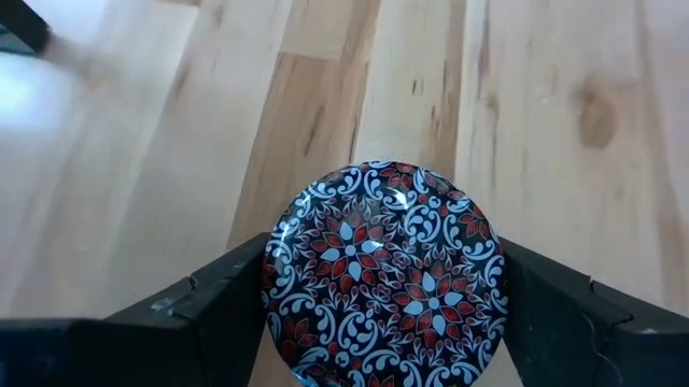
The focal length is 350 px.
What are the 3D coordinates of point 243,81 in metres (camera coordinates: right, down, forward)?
(-0.048, -0.054, 0.161)

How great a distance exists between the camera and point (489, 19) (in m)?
0.177

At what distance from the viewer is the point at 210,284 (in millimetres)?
72

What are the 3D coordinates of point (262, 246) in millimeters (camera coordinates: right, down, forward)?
(-23, 14, 95)

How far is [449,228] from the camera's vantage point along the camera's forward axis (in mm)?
88

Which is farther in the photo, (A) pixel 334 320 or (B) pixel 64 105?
(B) pixel 64 105

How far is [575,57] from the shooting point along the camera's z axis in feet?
0.566

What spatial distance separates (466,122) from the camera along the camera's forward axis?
0.160 m

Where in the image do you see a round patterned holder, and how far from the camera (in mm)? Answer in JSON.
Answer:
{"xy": [387, 273], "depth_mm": 85}

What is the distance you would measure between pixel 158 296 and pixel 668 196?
0.199 m

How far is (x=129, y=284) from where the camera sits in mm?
133

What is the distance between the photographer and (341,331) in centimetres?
8.2

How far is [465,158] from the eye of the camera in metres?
0.154

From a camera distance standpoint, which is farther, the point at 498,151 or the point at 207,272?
the point at 498,151

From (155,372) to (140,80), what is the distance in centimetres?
15.1

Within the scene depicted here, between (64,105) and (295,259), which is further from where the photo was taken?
(64,105)

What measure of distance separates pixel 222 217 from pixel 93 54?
0.342 ft
